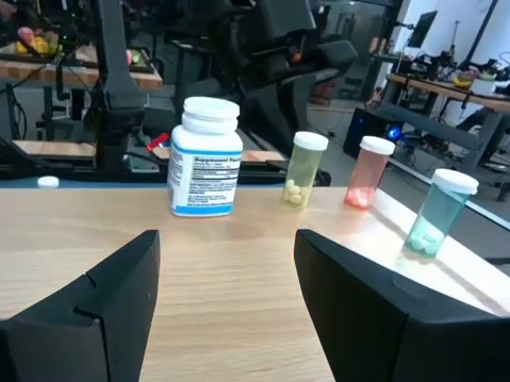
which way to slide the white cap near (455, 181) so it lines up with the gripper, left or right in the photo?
left
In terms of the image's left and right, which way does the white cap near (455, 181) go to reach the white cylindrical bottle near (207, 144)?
left
